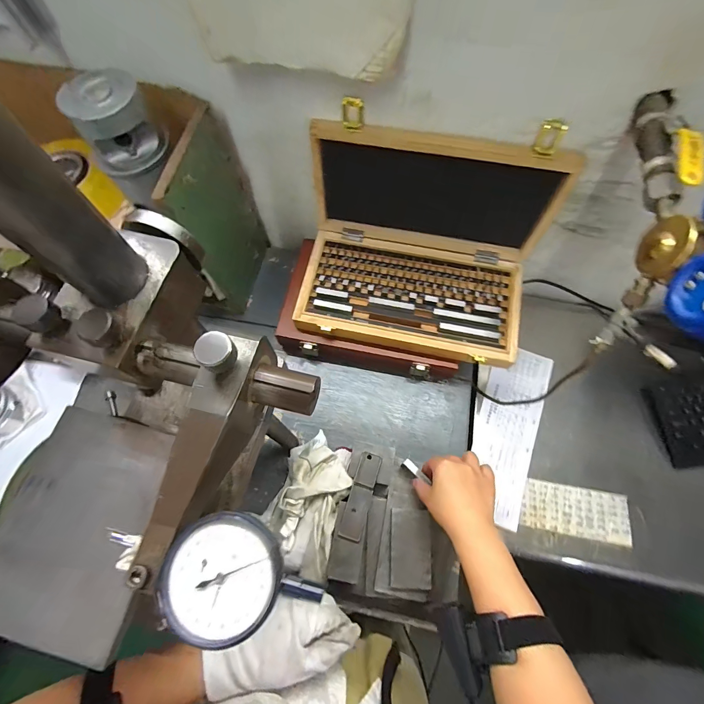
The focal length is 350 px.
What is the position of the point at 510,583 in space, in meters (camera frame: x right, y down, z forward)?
(0.150, 0.219, 0.332)

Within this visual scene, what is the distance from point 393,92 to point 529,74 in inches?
6.33

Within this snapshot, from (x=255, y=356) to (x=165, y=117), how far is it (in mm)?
389

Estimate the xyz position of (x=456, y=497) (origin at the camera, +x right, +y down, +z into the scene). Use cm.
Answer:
(11.9, 16.5, 39.7)

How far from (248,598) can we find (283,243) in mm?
640

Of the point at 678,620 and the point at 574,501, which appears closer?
the point at 574,501

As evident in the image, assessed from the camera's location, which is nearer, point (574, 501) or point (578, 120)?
point (578, 120)

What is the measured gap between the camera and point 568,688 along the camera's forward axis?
0.896 feet

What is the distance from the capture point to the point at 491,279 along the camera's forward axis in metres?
0.566

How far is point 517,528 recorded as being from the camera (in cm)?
54.3

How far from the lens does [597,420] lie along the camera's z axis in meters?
0.617

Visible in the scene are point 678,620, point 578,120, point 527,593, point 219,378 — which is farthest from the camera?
point 678,620

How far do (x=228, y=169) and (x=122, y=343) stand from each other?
1.314ft

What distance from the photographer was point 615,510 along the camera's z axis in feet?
1.838

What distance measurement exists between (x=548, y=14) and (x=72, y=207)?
0.493 meters

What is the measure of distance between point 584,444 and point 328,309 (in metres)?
0.501

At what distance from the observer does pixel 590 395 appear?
0.616 metres

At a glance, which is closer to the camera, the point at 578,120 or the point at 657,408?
the point at 578,120

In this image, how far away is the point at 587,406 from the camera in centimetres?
61.6

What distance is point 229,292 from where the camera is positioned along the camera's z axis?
0.619 m

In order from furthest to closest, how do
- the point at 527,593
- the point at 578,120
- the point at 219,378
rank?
the point at 578,120 → the point at 527,593 → the point at 219,378

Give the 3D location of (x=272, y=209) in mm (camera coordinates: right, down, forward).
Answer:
(-141, -254, 623)

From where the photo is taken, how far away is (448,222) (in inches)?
25.22
